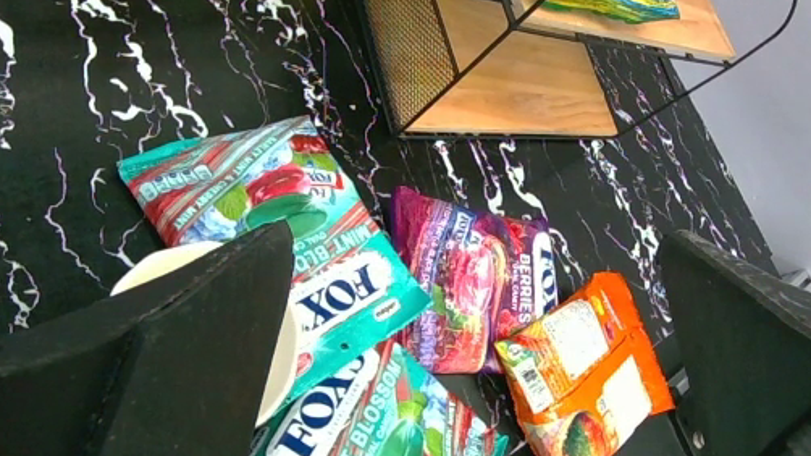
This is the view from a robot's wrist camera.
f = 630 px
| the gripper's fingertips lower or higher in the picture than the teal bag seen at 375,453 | higher |
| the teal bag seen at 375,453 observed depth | 36 cm |
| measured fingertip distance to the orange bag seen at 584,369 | 38 cm |
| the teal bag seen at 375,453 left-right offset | 6 cm left |
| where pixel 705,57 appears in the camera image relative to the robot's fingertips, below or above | above |
